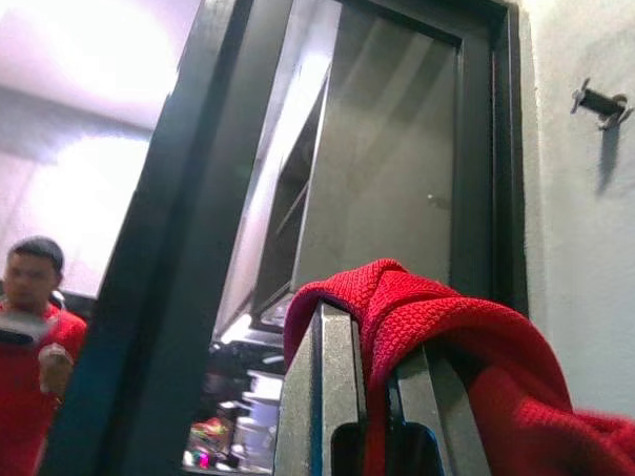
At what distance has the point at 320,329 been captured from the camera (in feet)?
0.267

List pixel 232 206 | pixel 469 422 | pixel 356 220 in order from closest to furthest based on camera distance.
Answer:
pixel 469 422 < pixel 232 206 < pixel 356 220

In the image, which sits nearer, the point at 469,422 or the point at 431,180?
the point at 469,422

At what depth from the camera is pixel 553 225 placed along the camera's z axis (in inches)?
28.99

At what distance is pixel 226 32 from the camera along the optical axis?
2.122ft

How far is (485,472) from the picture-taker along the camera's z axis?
6.3 centimetres

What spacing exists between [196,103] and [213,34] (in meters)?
0.135

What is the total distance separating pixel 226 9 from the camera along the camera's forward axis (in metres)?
0.667

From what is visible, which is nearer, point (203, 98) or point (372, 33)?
point (203, 98)

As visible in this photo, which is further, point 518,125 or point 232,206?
point 518,125

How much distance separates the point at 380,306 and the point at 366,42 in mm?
866

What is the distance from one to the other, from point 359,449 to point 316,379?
13 millimetres

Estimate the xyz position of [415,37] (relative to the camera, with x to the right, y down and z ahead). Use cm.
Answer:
(20.2, -41.3, 87.2)

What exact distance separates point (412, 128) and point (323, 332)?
78.9cm

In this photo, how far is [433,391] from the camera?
0.070 m

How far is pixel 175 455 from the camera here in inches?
17.80

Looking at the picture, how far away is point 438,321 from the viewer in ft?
0.243

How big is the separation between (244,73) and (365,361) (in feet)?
2.179

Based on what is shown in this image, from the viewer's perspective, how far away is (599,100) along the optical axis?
68.1 cm

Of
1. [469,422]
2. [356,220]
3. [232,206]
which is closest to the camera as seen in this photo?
[469,422]

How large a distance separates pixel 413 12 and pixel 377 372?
96.5 centimetres

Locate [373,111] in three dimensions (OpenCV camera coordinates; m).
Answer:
(0.107, -0.241, 0.813)

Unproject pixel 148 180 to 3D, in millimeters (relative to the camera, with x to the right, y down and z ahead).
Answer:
(-211, -72, 533)
